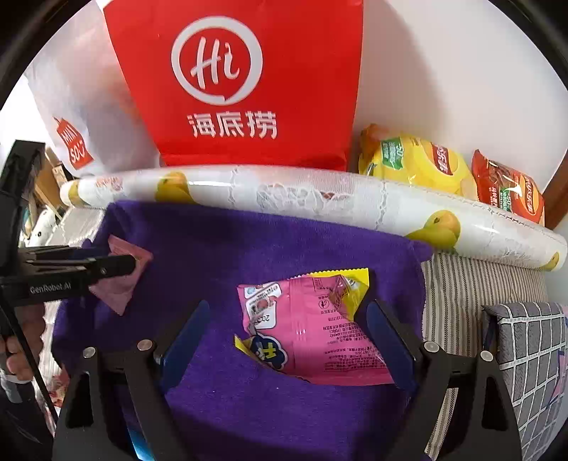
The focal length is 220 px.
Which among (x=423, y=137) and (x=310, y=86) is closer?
(x=310, y=86)

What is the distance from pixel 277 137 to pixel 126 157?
8.26 inches

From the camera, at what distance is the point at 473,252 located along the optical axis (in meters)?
0.163

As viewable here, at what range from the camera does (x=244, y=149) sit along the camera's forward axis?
198 mm

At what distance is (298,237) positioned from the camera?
0.181 m

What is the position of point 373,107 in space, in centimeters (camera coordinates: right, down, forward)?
(11.2, -17.5, 23.3)

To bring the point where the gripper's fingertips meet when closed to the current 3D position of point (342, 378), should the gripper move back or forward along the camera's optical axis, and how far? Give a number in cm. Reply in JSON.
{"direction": "back", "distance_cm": 2.6}

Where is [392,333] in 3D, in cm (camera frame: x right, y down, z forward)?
(4.4, 3.9, 7.9)

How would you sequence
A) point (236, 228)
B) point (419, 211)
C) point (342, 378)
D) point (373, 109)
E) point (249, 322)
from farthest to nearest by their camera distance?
1. point (373, 109)
2. point (236, 228)
3. point (419, 211)
4. point (249, 322)
5. point (342, 378)

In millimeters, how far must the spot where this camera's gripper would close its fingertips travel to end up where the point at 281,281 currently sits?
20

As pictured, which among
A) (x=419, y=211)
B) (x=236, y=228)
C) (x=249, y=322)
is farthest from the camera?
(x=236, y=228)

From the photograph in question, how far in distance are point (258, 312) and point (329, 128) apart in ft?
0.495

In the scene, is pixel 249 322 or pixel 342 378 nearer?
pixel 342 378

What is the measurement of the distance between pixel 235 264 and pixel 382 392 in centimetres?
16.1

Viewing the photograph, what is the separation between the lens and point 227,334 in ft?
0.526

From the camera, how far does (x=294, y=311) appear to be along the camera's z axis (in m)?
0.115

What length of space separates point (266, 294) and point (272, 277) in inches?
1.56

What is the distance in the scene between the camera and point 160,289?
0.182m

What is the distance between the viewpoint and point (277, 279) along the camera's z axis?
0.596 ft

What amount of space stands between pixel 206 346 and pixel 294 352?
90 millimetres

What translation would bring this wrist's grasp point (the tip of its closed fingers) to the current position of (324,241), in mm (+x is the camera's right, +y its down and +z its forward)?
(28, -36, 47)

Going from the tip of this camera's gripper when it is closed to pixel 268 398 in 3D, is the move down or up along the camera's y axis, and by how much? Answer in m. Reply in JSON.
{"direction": "down", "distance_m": 0.081}

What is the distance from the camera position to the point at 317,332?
10.8 centimetres

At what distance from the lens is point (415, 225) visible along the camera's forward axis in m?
0.156

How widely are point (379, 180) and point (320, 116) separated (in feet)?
0.233

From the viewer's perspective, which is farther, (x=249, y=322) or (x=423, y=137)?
(x=423, y=137)

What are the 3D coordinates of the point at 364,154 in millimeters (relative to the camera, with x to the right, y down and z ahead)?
(86, -97, 224)
